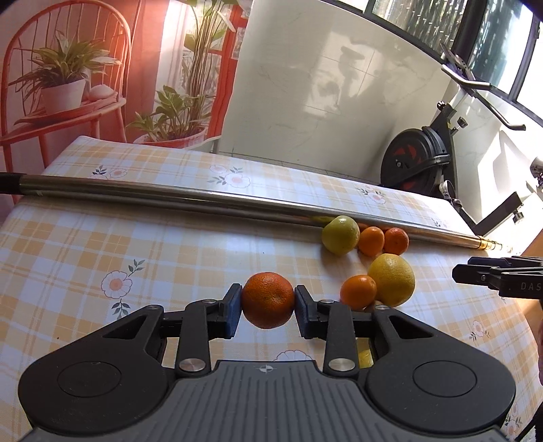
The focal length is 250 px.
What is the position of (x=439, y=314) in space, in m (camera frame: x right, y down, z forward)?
(0.239, 0.116, 0.278)

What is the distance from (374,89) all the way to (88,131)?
4.642ft

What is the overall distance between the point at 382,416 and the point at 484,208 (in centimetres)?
142.1

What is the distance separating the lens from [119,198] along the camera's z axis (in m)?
0.267

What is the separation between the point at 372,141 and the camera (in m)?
1.448

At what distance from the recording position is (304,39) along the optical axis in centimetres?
100.3

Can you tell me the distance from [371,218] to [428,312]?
15.9cm

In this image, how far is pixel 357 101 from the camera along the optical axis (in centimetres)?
126.1

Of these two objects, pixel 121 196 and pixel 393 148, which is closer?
pixel 121 196

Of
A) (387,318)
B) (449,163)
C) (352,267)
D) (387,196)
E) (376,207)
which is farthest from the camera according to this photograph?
(449,163)

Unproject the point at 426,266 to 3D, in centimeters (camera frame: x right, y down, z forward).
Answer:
(25.4, 5.7, 34.6)

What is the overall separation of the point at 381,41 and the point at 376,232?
1.327 metres

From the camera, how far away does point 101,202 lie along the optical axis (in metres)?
0.269

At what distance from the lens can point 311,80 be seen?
3.834 feet

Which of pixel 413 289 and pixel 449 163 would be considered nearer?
pixel 413 289

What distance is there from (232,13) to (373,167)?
1277 millimetres

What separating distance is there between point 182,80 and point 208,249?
0.799 meters

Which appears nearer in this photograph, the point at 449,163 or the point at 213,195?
the point at 213,195

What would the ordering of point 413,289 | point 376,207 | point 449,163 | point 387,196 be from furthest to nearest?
point 449,163 → point 387,196 → point 376,207 → point 413,289

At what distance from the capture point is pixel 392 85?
1180 mm

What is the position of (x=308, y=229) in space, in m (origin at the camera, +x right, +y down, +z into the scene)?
(0.055, -0.001, 0.334)

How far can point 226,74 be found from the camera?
906 millimetres

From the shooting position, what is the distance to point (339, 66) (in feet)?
3.653
